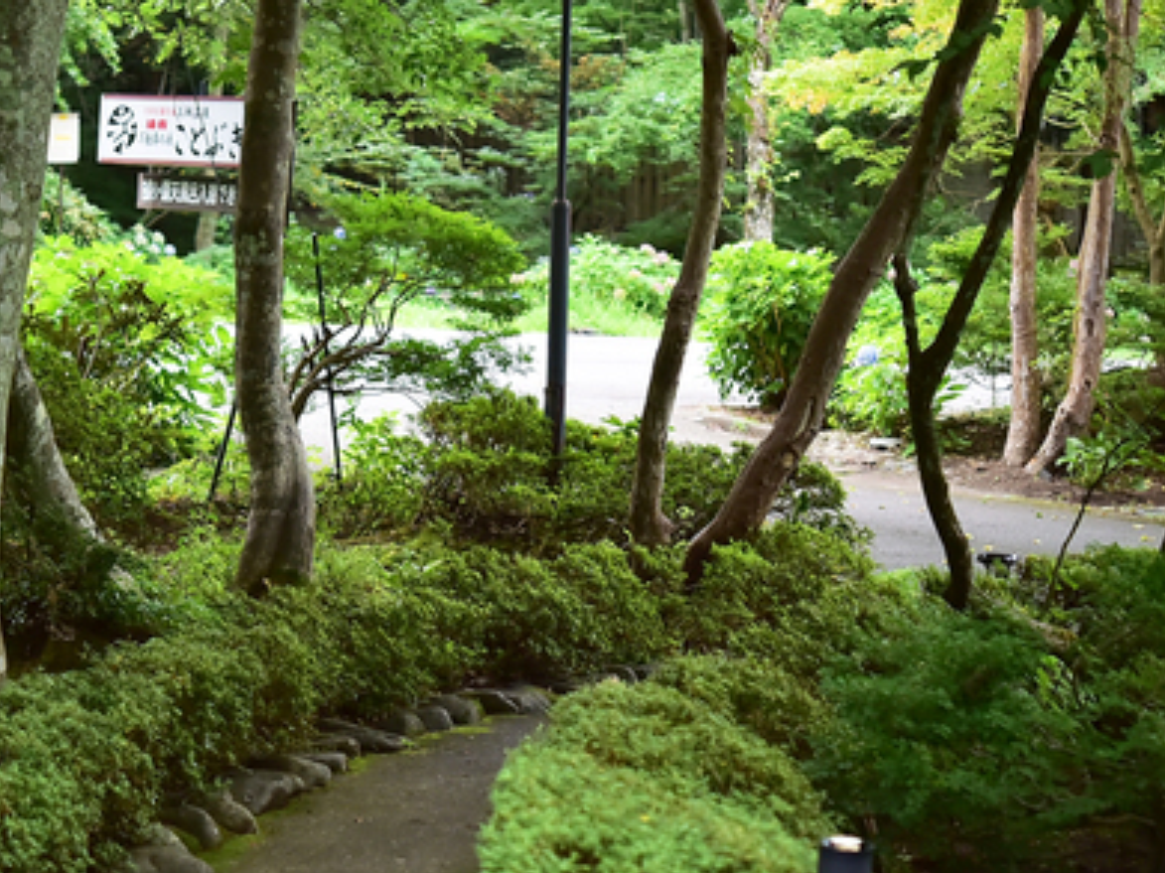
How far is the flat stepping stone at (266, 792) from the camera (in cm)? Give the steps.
Endpoints: (228, 788), (305, 788)
True span ≈ 30.5 cm
Span in the image = 305 - 228 = 77 px
Focal length ≈ 1750 px
Depth = focal length · true span / span in the image = 1750 · 30.5 / 77 = 693.2 cm
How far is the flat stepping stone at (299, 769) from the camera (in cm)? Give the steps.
Endpoints: (255, 760), (331, 780)
True span ≈ 33.0 cm
Span in the image = √((331 - 255)² + (780 - 760)²) = 79 px
Depth = focal length · true span / span in the image = 1750 · 33.0 / 79 = 731.0 cm
